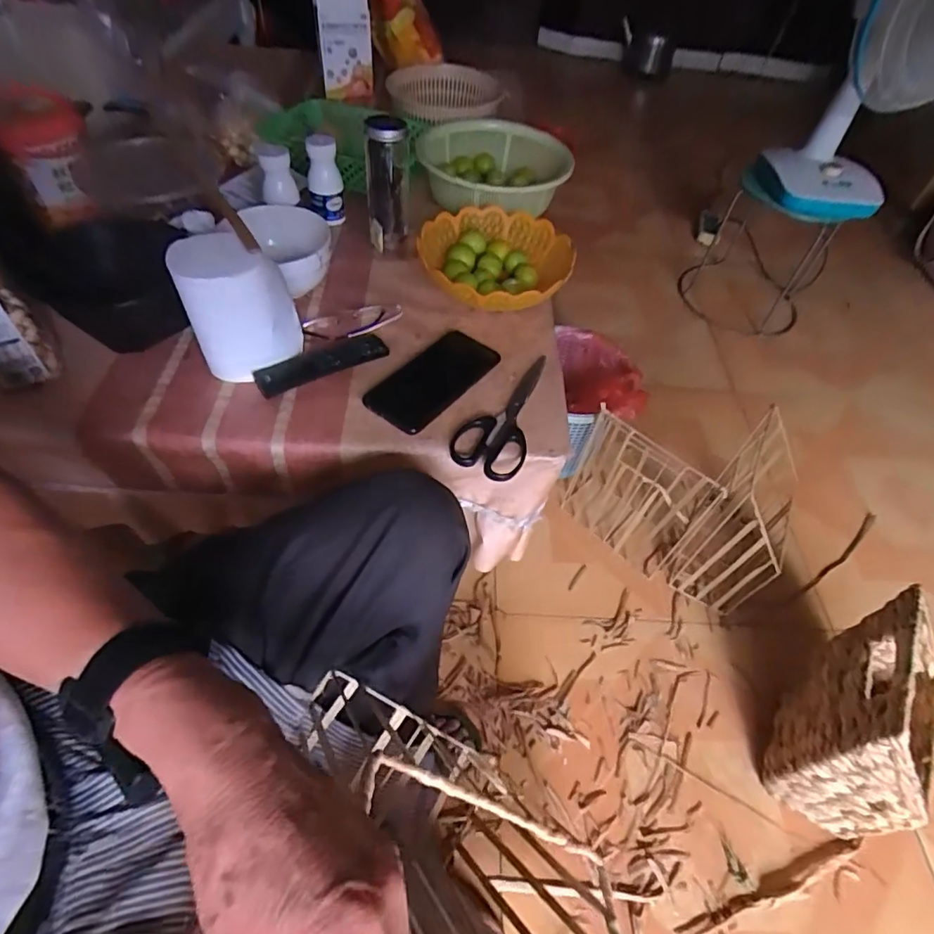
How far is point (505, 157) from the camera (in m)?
0.815
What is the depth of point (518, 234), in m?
0.697
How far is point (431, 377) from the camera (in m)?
0.597
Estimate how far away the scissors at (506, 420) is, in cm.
58.9
